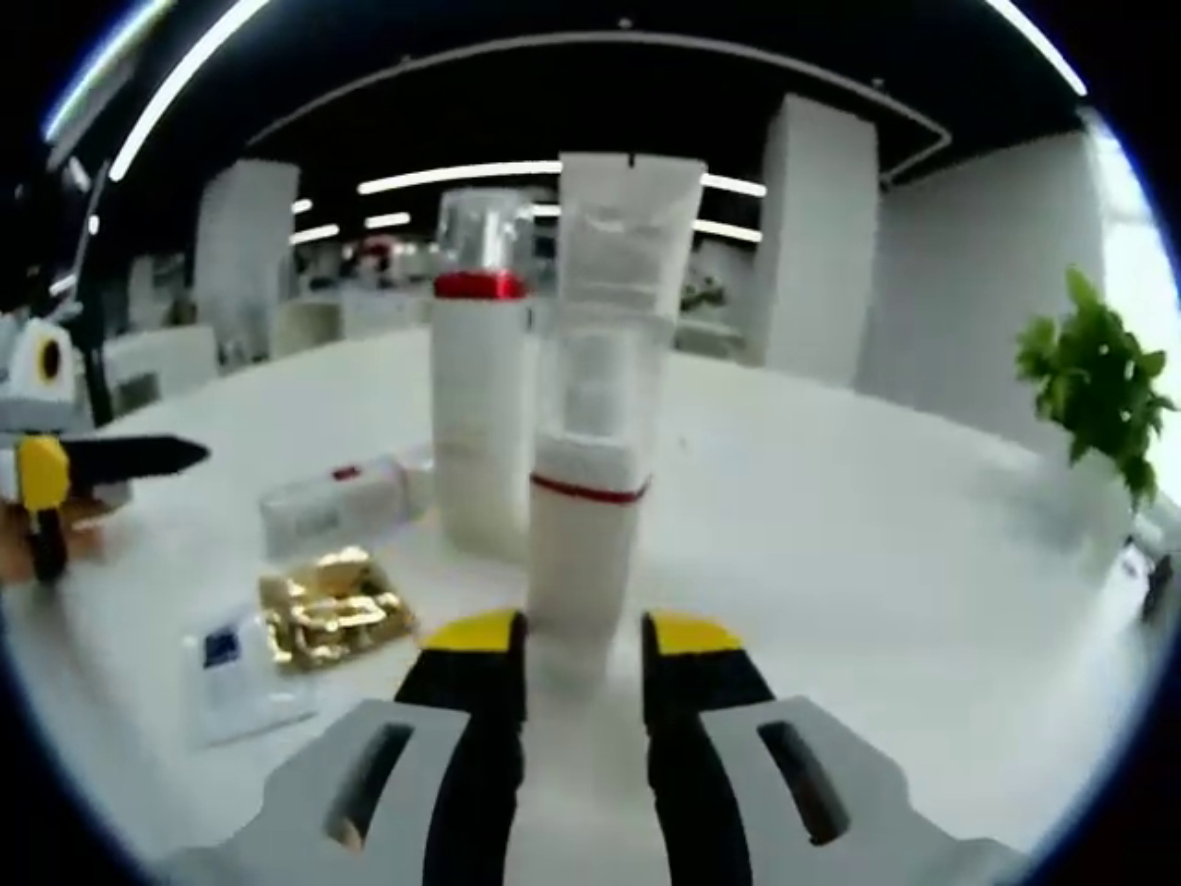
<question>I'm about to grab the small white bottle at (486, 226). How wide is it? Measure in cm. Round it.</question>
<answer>~4 cm</answer>
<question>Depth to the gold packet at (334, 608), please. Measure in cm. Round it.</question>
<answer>~14 cm</answer>
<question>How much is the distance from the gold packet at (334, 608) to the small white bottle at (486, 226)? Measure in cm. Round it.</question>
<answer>~18 cm</answer>
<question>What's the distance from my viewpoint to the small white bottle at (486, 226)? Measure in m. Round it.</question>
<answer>~0.14 m</answer>
